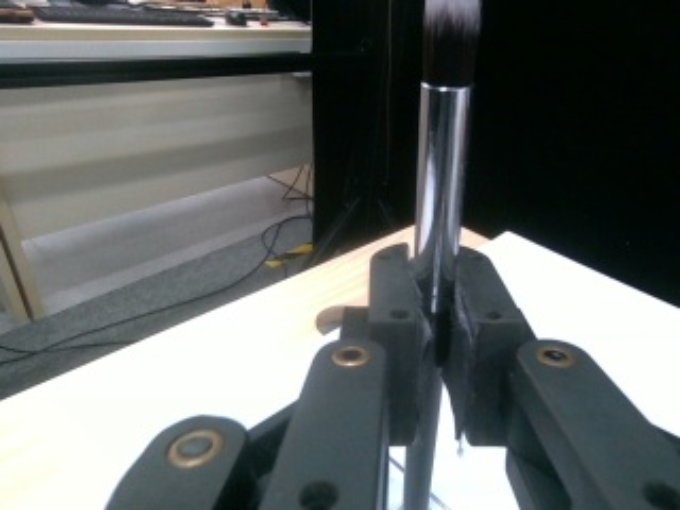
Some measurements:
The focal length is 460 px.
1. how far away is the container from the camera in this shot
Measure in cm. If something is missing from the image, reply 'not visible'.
not visible
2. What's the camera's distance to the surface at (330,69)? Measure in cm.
118.6 cm
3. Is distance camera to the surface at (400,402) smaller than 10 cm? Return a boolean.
True
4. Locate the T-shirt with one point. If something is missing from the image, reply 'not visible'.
not visible
